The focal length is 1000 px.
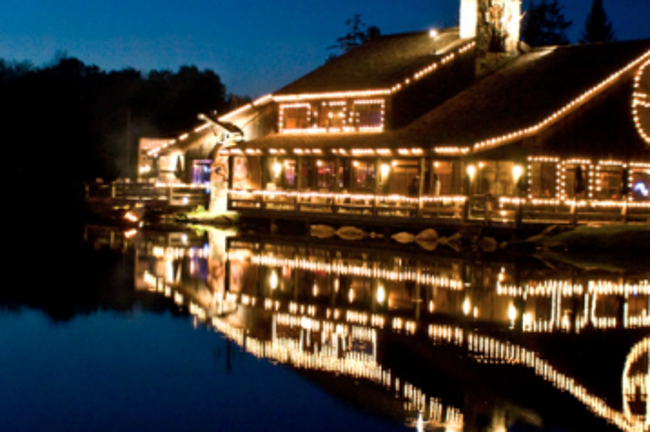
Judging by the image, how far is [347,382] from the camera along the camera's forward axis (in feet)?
47.8

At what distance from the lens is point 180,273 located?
2813cm

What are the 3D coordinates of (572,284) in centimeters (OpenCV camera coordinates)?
(636, 175, 2566)

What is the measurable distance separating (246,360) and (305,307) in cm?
539

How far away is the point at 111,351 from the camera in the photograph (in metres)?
17.0

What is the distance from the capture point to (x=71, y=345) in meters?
17.4

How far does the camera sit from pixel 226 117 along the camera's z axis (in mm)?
53487

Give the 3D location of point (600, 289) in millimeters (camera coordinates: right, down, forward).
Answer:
(6751, 1803, 24531)

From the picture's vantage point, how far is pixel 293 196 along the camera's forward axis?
4693cm

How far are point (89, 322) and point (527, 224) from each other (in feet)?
68.1

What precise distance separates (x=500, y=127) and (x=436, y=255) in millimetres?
7539

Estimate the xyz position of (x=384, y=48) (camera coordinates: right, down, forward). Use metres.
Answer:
(3.11, -8.86, 52.38)

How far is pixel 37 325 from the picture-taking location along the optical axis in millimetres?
19351

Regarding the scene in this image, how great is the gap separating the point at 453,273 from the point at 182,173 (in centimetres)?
3259

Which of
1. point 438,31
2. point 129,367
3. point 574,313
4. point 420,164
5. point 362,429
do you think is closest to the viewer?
point 362,429

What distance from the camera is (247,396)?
13.9 metres

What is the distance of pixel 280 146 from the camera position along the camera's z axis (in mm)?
47120

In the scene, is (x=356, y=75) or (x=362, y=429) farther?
(x=356, y=75)

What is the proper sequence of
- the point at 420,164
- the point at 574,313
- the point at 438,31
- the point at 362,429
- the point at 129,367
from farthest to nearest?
the point at 438,31
the point at 420,164
the point at 574,313
the point at 129,367
the point at 362,429

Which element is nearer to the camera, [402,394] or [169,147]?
[402,394]

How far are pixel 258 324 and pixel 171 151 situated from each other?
38.8m

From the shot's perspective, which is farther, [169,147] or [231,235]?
[169,147]

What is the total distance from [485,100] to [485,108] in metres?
1.08
